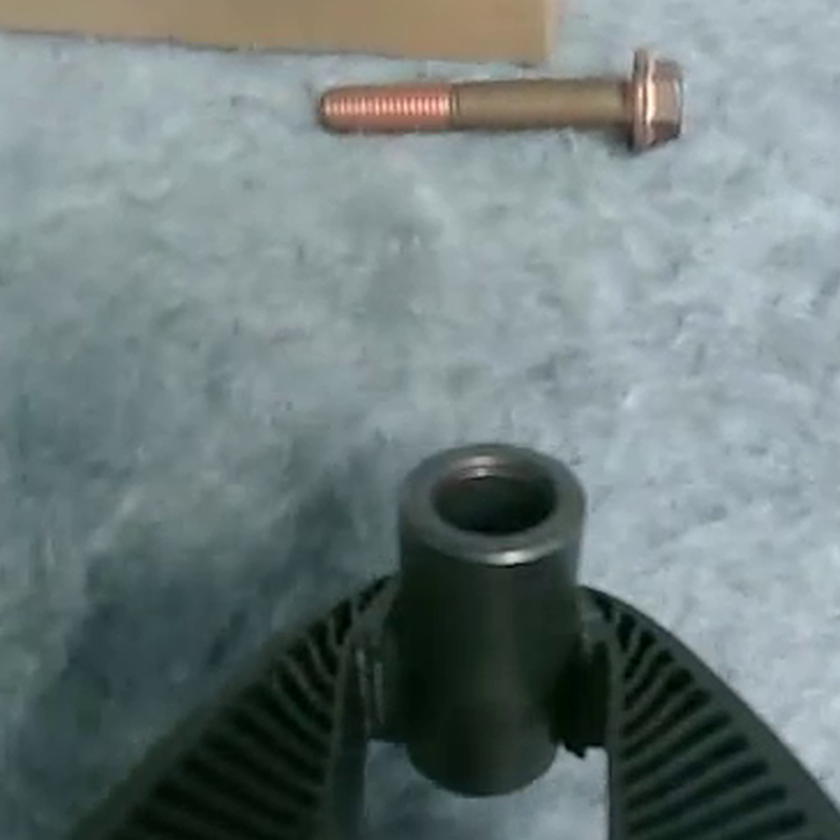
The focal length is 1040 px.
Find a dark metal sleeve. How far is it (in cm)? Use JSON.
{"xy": [495, 575], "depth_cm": 10.5}
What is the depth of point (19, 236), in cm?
21.0
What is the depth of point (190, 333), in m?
0.20
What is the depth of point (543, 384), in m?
0.19
